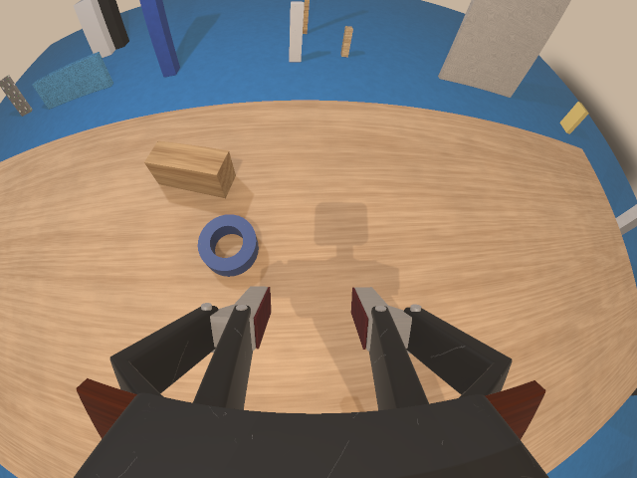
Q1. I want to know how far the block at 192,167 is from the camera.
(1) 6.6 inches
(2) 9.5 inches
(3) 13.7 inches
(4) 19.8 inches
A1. 2

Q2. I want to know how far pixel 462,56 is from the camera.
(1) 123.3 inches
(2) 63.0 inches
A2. 2

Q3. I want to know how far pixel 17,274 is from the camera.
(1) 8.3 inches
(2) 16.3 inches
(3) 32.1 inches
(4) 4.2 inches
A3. 1

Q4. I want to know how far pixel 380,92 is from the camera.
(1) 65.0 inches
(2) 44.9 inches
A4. 1

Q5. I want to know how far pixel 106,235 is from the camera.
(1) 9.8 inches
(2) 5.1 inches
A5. 1

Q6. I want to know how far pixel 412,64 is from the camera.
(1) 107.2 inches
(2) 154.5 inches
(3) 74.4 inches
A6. 3

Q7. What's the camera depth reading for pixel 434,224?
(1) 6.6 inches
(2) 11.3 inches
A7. 2

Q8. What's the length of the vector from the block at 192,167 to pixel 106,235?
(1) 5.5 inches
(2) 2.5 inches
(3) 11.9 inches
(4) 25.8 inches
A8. 1

